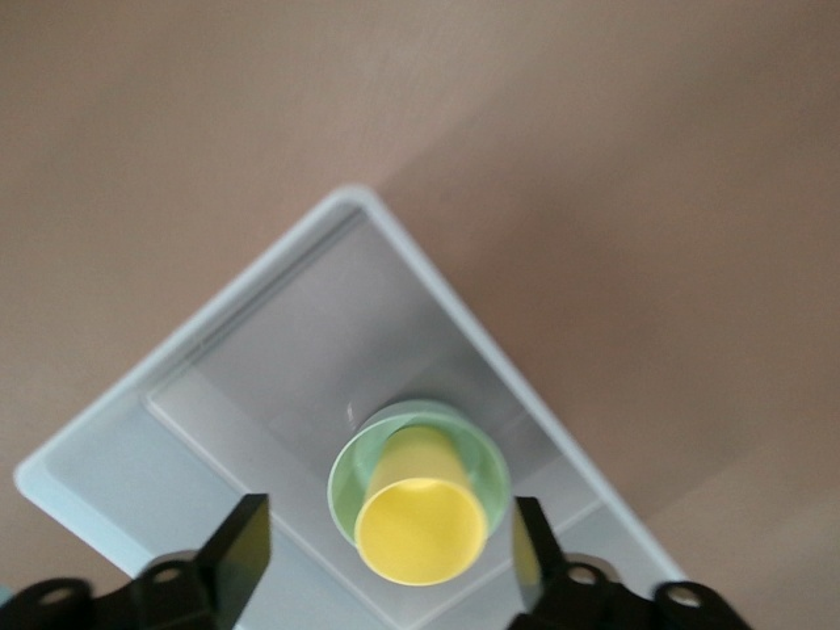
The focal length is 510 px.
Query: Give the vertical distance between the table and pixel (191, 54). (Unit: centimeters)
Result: 0.0
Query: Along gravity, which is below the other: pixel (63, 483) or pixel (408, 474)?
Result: pixel (63, 483)
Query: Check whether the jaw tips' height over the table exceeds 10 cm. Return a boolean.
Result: True.
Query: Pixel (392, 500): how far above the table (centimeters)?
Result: 7.1
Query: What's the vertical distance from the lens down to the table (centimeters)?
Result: 33.1
